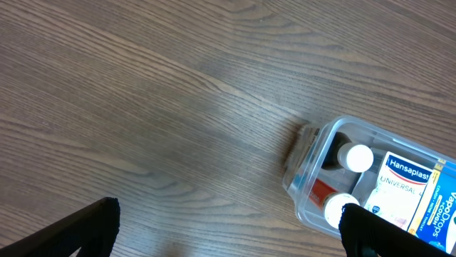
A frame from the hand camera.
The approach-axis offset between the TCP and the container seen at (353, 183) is 8.7 inches.
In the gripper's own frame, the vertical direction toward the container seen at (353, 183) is down.
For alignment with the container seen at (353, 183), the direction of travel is right.
